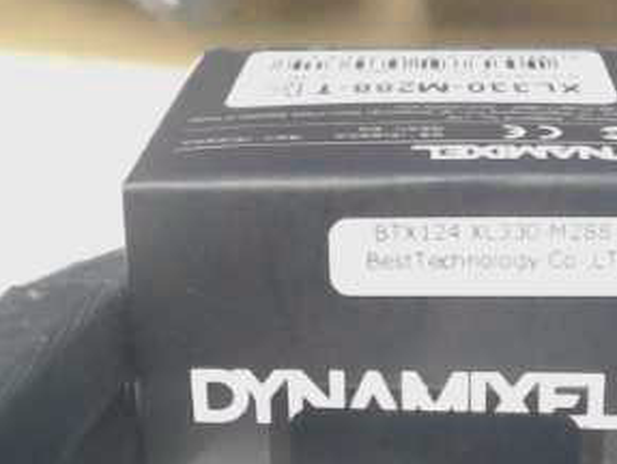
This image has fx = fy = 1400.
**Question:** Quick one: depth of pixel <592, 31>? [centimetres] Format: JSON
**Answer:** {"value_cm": 36.2}

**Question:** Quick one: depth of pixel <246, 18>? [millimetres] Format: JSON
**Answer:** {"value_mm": 372}

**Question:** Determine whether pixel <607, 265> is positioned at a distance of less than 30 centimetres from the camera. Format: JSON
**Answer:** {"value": true}

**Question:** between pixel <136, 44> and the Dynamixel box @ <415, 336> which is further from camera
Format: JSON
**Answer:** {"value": "pixel <136, 44>"}

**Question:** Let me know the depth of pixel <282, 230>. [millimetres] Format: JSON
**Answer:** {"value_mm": 130}

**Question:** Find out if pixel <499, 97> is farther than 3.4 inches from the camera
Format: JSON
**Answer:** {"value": true}

